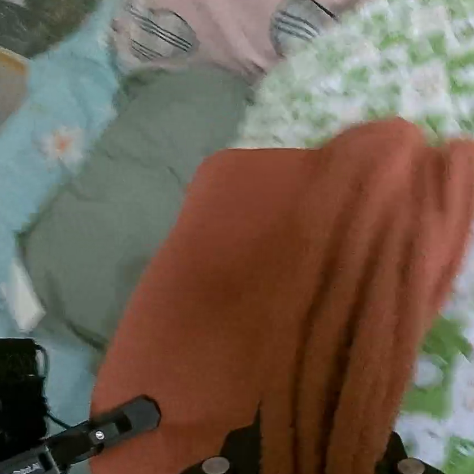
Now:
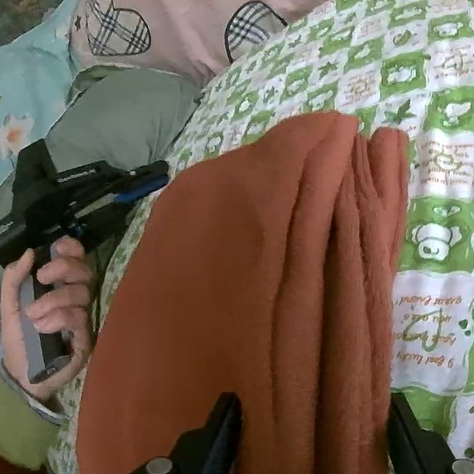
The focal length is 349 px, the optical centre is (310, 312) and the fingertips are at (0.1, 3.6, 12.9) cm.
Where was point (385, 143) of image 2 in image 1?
[455, 156]
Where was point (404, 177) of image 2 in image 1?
out of view
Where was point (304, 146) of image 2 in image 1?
[370, 156]
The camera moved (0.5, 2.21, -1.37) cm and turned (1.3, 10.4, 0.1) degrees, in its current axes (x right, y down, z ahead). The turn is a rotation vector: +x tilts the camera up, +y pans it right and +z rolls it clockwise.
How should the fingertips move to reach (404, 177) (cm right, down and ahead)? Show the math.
Match in image 1: out of view, so can't triangulate
Depth ≈ 16.0 cm
Right of the camera ≈ 4.6 cm
Down from the camera ≈ -6.7 cm
Offset = (right, down, depth) − fingertips = (4.6, -6.7, 16.0) − (0.1, 3.6, 12.9) = (4.5, -10.3, 3.1) cm
Would the fingertips close on that exact spot? no
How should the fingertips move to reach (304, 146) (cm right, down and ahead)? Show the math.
Match in image 1: (370, 156)
Lens distortion: too large to triangulate
Depth ≈ 14.9 cm
Right of the camera ≈ -0.3 cm
Down from the camera ≈ -7.7 cm
Offset = (right, down, depth) − fingertips = (-0.3, -7.7, 14.9) − (0.1, 3.6, 12.9) = (-0.4, -11.3, 2.0) cm
Would the fingertips close on that exact spot? no
